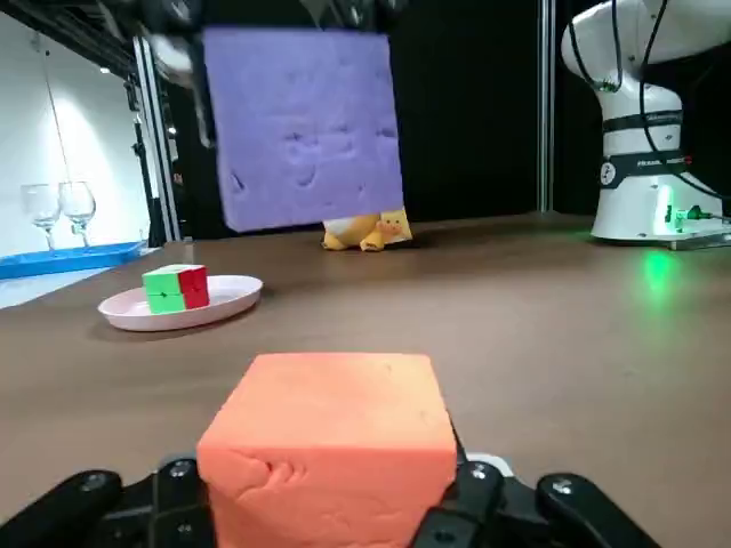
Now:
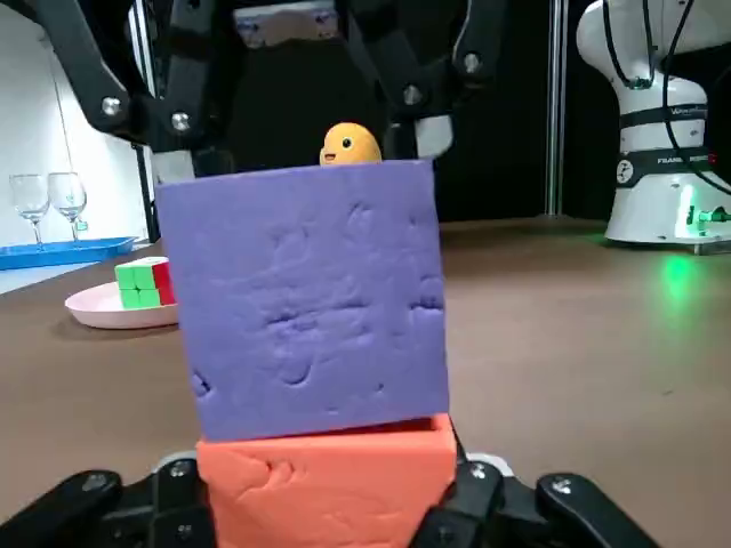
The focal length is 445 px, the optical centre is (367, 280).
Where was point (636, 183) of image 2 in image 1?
[619, 184]
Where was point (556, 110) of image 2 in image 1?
[546, 110]
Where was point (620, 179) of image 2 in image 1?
[604, 181]
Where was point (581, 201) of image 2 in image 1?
[571, 197]
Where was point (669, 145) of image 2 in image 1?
[648, 149]
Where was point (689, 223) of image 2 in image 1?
[667, 221]
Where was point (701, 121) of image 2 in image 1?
[677, 126]
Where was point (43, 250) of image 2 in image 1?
[57, 257]
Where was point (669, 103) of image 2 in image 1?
[647, 110]
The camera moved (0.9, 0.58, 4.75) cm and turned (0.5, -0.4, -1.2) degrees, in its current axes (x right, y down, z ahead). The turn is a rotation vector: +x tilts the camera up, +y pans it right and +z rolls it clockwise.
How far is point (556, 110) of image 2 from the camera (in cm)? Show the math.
In image 1: (546, 110)
Lens distortion: small
Without the rotation = (546, 110) rotated by (-0.5, 0.4, 1.2) degrees = (553, 118)
Disparity in y = 118 - 110 = 8 px, too small to triangulate
Depth ~ 129.0 cm
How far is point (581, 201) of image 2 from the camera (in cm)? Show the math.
In image 1: (571, 197)
Lens distortion: small
Without the rotation = (571, 197) rotated by (-0.5, 0.4, 1.2) degrees = (576, 205)
Disparity in x = 576 - 581 = -5 px, too small to triangulate
Depth ~ 124.8 cm
